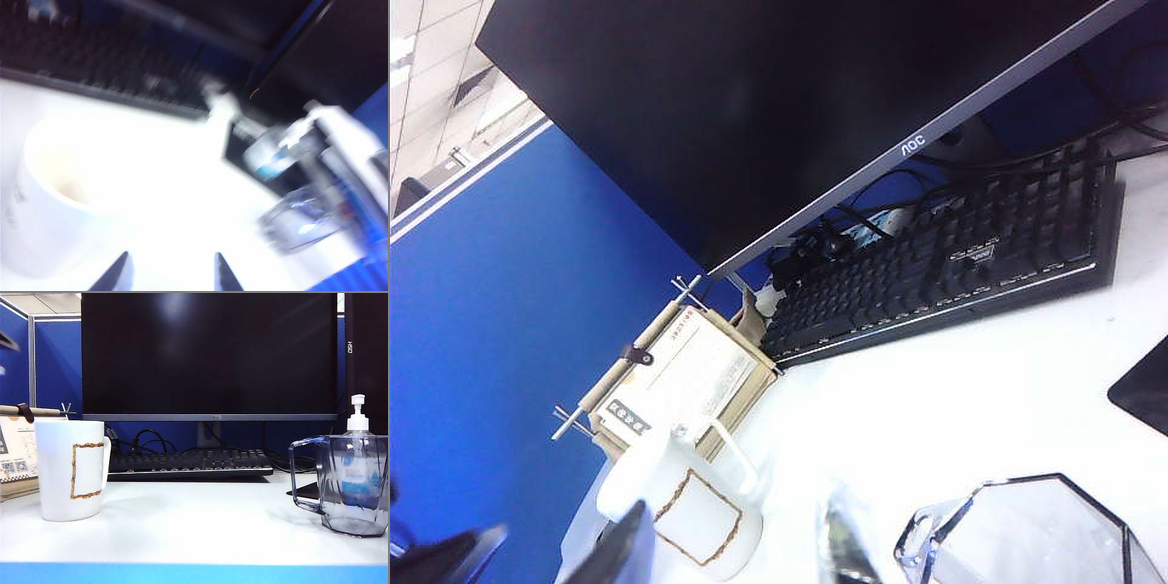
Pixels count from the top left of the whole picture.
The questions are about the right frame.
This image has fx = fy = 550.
What is the fingertip distance to the white ceramic cup near column 688, row 504?
36.9cm.
